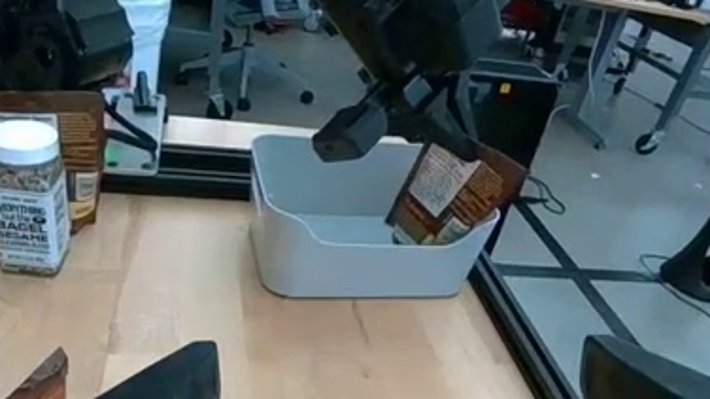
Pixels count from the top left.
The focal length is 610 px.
Prompt: The gripper must shift which way to line up with the brown packet located at (x=454, y=191), left or right?
Response: right

Prompt: Is the brown packet located at (x=454, y=191) beyond where the jaws end up after a 200 mm advance along their pointing direction?
Response: yes

Prompt: gap between jaw tips and the white rectangular plastic tray located at (x=327, y=256)? Report lengths in mm.
Response: approx. 358 mm

Prompt: Relative to the hand, does the white-lidded jar located at (x=25, y=174) fall on the left or right?
Response: left

Prompt: Is the white-lidded jar located at (x=25, y=174) beyond where the jaws end up after a 570 mm advance along their pointing direction?
Response: no

